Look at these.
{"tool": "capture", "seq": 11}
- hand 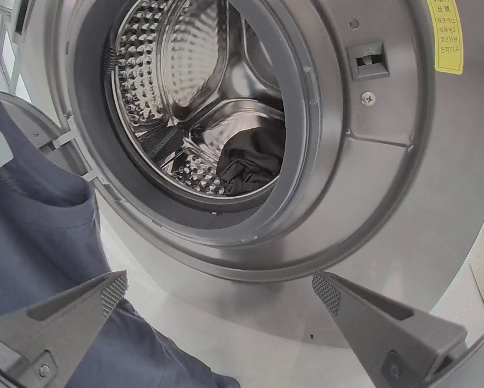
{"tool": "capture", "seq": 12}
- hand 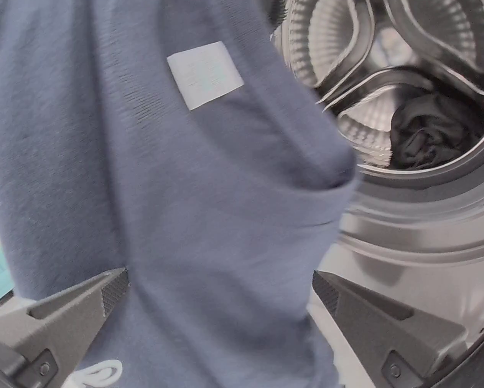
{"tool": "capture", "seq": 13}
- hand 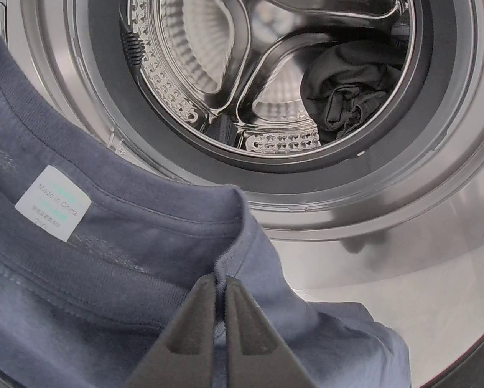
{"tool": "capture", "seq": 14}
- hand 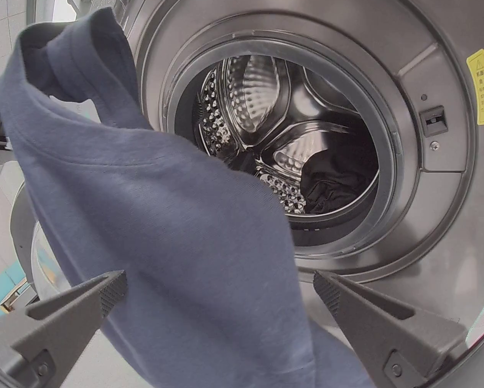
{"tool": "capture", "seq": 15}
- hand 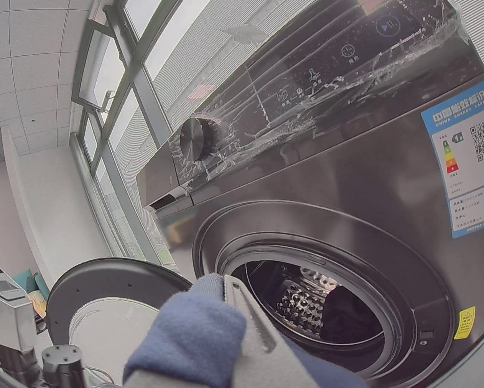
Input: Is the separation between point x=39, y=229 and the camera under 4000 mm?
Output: yes
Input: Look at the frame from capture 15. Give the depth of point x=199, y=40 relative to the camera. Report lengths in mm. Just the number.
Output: 1058
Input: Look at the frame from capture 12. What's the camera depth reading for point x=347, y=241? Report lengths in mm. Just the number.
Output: 283
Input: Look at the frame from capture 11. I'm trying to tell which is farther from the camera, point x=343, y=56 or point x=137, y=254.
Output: point x=137, y=254
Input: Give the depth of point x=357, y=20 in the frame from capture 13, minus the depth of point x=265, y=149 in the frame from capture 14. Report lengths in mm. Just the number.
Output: -331
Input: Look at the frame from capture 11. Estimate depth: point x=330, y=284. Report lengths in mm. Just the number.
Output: 92
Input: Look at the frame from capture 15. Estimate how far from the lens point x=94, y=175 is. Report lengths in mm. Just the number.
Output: 3031
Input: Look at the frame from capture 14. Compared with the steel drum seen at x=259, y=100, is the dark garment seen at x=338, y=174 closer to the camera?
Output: yes
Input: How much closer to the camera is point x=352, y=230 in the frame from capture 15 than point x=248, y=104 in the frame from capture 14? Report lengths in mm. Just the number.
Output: 329
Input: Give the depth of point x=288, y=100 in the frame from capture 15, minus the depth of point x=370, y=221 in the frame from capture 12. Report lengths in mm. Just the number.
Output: -75
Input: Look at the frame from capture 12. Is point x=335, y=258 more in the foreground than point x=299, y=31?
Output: yes
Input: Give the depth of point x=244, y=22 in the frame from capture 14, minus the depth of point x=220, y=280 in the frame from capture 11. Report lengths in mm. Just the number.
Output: -188
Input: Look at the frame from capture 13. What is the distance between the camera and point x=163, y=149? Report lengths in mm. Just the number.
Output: 211
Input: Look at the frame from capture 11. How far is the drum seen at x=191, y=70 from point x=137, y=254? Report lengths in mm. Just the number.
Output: 484
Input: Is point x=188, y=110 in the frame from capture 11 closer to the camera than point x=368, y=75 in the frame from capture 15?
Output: no
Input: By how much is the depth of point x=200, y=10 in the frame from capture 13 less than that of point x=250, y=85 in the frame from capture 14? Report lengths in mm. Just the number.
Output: 190
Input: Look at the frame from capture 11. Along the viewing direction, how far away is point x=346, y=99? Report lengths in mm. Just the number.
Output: 105
